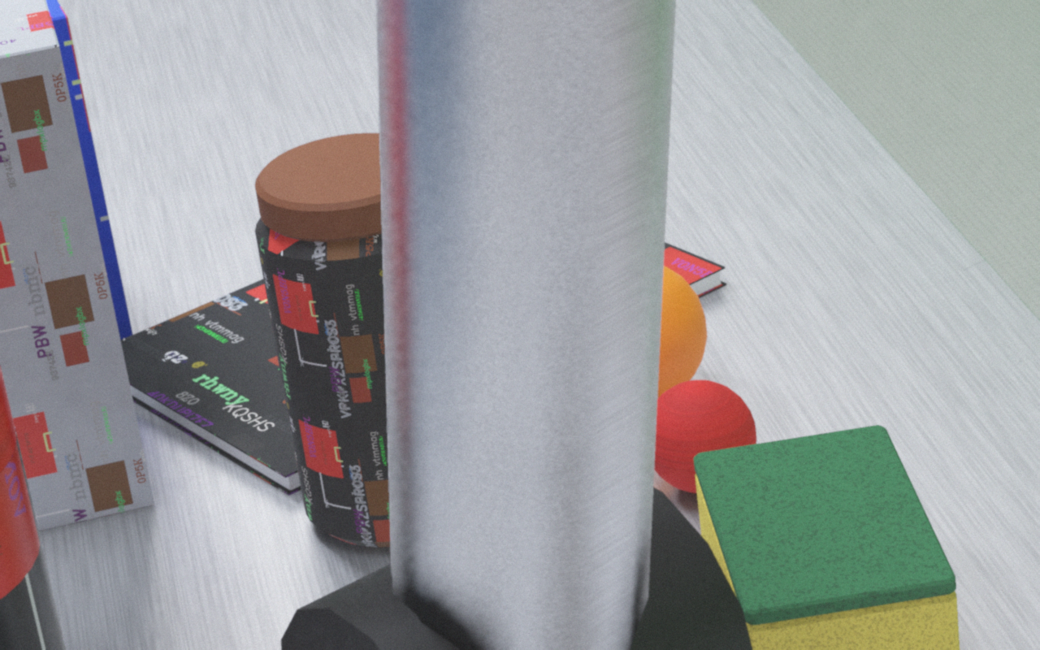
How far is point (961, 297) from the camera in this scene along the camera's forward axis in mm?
1167

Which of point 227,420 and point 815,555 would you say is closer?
point 815,555

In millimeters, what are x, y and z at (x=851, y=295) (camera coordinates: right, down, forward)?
(142, -13, 1181)

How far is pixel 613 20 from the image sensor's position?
610 millimetres

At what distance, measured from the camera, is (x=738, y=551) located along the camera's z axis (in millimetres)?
934

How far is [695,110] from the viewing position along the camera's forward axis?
1381mm

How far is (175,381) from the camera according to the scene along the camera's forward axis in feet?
3.821

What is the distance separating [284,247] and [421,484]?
0.309m

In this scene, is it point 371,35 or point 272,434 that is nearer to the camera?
point 272,434

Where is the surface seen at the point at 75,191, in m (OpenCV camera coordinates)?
(-0.165, -0.050, 1.028)

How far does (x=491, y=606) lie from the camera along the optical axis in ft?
2.320

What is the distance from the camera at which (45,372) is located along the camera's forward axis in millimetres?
1055

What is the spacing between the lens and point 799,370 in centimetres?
112.7

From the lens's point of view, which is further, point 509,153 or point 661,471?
point 661,471

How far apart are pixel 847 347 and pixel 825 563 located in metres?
0.232

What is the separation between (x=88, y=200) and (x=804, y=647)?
32.1 centimetres

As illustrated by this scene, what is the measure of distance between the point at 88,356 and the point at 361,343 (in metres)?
0.124

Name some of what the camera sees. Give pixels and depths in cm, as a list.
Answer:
- sponge (827,544): 93.1 cm
